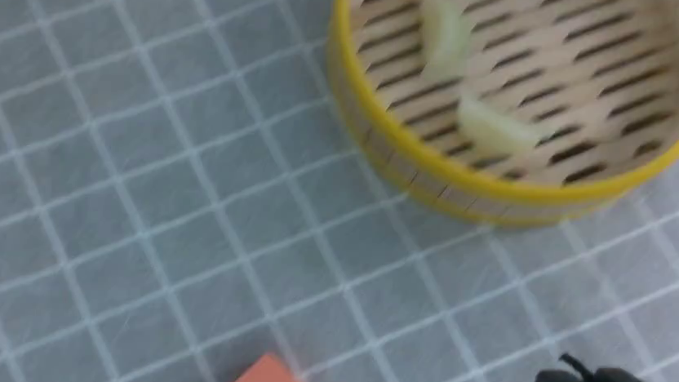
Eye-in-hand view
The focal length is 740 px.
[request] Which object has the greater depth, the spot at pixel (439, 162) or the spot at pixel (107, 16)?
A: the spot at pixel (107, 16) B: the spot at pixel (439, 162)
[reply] A: the spot at pixel (107, 16)
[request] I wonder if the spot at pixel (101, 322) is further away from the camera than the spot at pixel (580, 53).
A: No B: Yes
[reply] A: No
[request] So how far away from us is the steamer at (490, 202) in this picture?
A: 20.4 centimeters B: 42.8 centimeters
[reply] B: 42.8 centimeters
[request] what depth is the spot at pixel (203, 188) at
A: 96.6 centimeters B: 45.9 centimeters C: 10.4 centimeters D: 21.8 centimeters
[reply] B: 45.9 centimeters
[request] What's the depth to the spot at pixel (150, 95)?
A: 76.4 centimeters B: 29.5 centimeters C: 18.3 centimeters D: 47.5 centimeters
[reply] D: 47.5 centimeters
